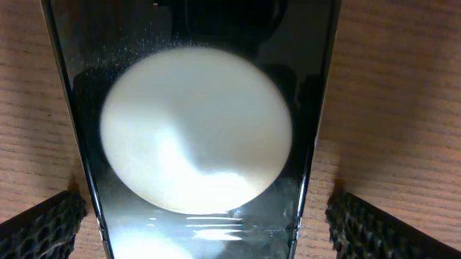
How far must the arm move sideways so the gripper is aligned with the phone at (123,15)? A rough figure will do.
From here, 2 cm to the left.

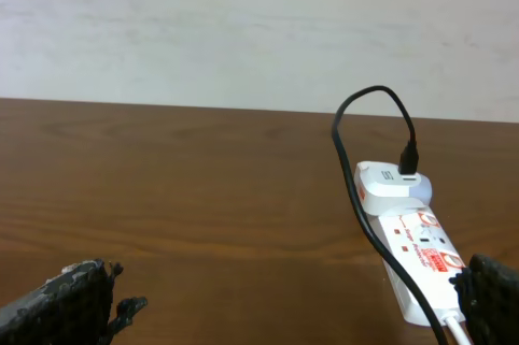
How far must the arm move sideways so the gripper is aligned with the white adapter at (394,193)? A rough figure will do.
From here, 11 cm to the right.

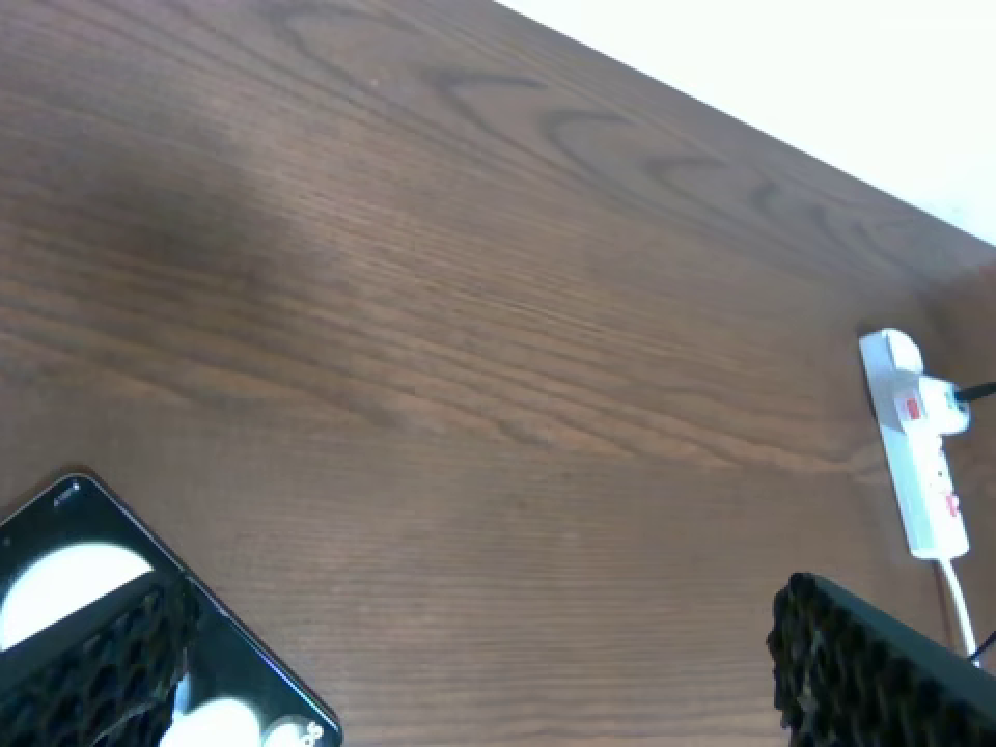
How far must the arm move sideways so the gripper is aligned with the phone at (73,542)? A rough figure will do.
From here, 16 cm to the left.

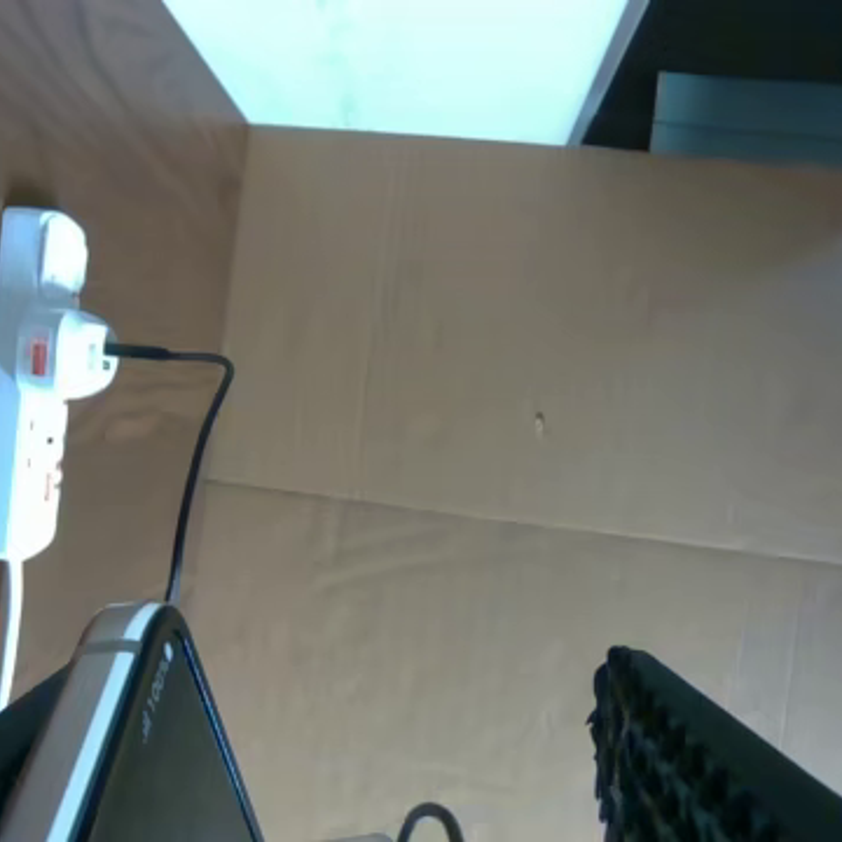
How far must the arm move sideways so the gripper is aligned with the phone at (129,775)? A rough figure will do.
From here, 2 cm to the left.

